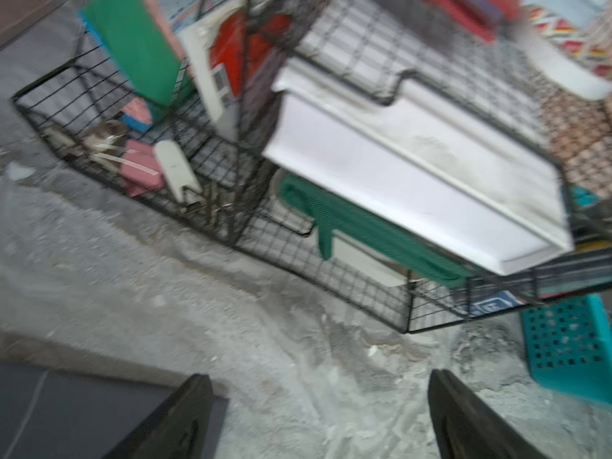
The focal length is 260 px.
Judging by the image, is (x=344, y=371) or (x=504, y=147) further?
(x=344, y=371)

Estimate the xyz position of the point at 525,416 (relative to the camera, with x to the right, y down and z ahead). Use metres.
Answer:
(0.253, 0.202, 0.277)

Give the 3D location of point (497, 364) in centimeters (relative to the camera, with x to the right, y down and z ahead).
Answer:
(23.3, 15.4, 29.6)

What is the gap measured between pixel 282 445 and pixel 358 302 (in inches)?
5.54

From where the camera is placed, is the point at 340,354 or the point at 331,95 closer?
the point at 331,95

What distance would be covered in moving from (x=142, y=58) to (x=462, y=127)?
30.0 centimetres

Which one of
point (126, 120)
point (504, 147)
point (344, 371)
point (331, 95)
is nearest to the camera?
point (331, 95)

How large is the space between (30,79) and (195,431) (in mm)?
414

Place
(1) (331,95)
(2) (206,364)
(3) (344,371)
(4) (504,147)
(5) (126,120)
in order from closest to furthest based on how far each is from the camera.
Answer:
(1) (331,95)
(4) (504,147)
(2) (206,364)
(3) (344,371)
(5) (126,120)

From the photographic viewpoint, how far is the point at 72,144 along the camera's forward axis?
25.4cm

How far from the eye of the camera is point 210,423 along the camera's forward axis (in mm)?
202

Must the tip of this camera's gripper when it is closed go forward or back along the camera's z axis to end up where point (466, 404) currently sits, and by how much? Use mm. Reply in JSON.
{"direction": "back", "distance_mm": 24}

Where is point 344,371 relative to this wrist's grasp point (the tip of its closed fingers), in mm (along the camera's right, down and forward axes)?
(33, 81, 160)

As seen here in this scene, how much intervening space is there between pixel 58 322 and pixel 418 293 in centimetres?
34.9

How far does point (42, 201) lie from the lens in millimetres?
257

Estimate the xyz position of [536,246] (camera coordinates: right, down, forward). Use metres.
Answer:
(0.133, 0.009, 0.140)

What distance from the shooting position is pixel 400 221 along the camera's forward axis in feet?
0.519

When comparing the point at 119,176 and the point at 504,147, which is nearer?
the point at 504,147

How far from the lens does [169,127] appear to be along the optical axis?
1.061ft

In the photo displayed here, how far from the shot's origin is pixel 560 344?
0.267m

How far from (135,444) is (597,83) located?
0.297 metres

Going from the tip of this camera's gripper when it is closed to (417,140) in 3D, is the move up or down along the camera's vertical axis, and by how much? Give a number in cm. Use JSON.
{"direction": "up", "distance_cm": 9.4}

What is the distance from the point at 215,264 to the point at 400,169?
0.206 metres

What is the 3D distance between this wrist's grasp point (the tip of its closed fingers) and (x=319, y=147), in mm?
104

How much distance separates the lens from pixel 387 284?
28.3 centimetres

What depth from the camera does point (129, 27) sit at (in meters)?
0.254

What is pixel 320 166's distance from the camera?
15.1cm
